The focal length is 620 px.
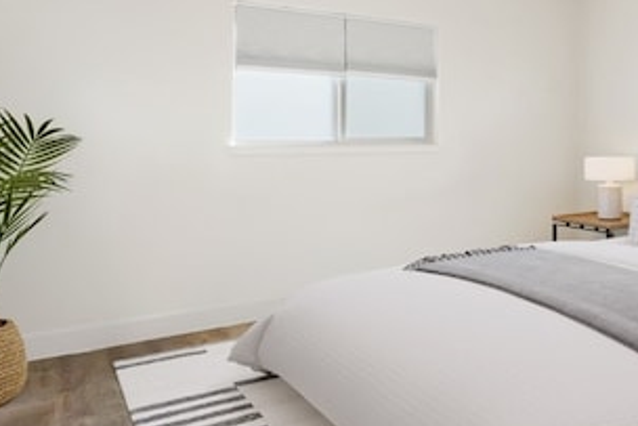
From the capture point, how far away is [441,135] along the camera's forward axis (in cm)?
455

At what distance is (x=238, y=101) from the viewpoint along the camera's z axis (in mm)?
4033

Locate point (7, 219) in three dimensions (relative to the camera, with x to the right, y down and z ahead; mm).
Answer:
(-1351, -3, 3127)

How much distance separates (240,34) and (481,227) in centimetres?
230

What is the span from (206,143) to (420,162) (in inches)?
60.2

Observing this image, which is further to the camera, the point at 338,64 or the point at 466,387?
the point at 338,64

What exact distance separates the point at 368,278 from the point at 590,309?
108 centimetres

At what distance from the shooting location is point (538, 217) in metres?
4.98

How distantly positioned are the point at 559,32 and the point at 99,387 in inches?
163

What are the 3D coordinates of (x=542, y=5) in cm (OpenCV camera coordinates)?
(187, -174, 477)

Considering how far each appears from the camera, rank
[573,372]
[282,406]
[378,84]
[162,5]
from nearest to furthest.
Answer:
[573,372] → [282,406] → [162,5] → [378,84]

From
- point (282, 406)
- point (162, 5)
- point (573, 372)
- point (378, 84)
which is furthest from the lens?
point (378, 84)

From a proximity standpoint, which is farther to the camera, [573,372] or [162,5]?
[162,5]

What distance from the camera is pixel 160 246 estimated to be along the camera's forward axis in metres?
3.87

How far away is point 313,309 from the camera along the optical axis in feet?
8.92

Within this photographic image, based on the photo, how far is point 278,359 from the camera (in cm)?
284

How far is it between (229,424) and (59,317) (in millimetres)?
1419

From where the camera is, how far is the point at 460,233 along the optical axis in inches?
184

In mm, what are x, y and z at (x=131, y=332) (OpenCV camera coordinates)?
(-998, 634, 3858)

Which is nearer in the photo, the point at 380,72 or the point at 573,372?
the point at 573,372

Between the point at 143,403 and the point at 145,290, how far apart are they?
37.0 inches

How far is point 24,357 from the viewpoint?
3203 mm

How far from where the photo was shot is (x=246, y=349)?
3.12 m
